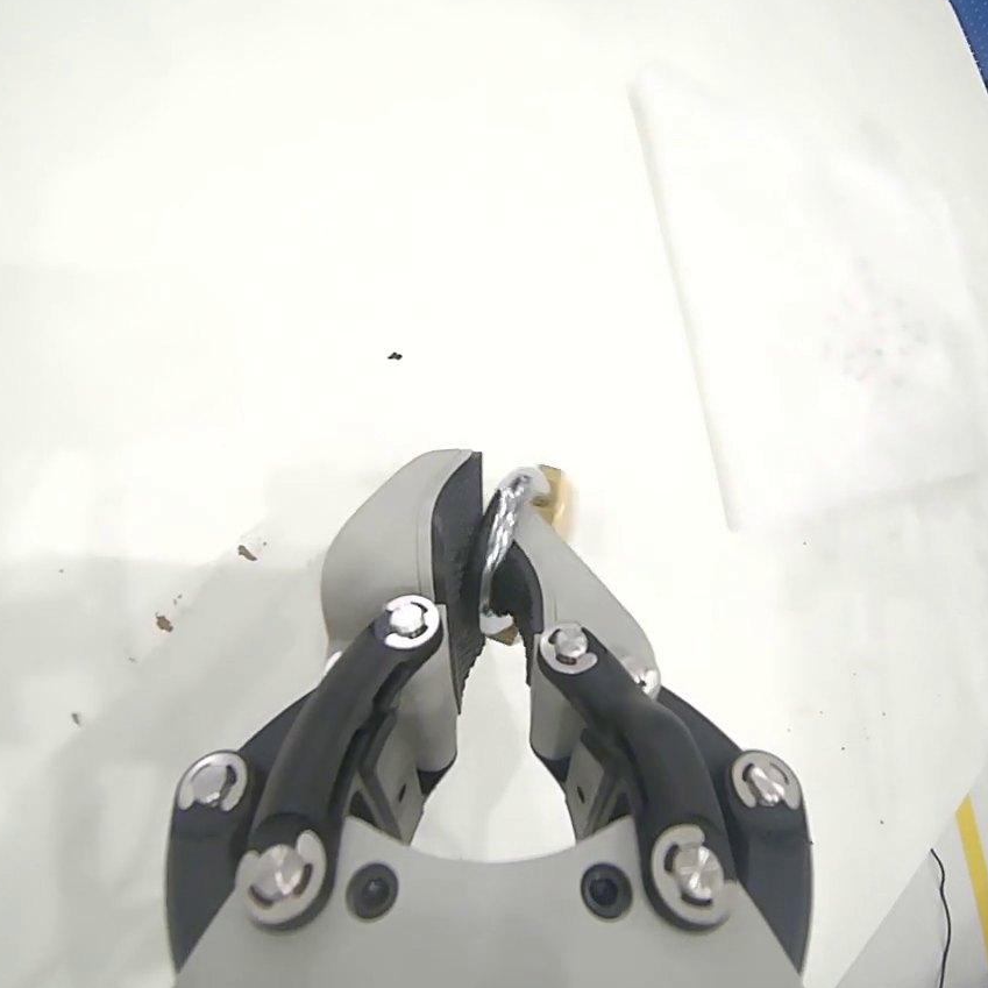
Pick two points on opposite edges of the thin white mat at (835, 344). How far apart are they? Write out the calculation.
True size ≈ 20.5 cm
Edge pixels: (786, 125), (871, 499)
Apparent size = √((871 - 786)² + (499 - 125)²) = 384 px
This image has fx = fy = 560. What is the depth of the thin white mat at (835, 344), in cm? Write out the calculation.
Depth = focal length · true size / apparent size = 560 · 20.5 / 384 = 29.9 cm
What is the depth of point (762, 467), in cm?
24.2
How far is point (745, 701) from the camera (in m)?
0.22
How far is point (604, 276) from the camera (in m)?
0.21
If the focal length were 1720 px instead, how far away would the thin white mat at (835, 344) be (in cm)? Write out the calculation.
Depth = focal length · true size / apparent size = 1720 · 20.5 / 384 = 91.8 cm
